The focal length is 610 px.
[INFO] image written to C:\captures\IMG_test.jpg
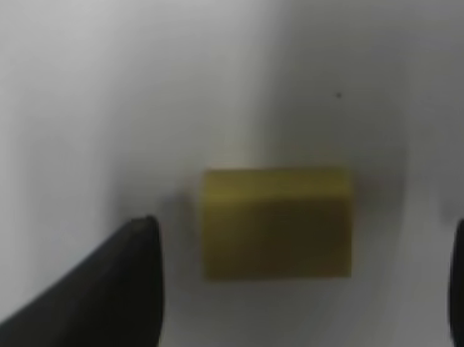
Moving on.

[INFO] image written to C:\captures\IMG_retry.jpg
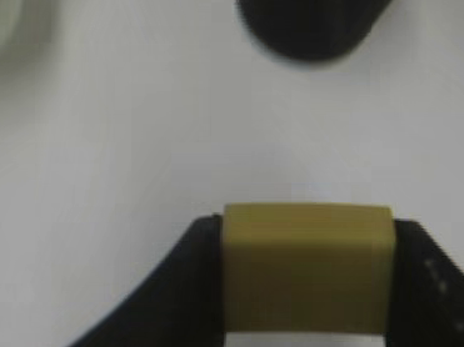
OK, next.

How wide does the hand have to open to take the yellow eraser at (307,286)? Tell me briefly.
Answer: Best guess: 2.9 centimetres.
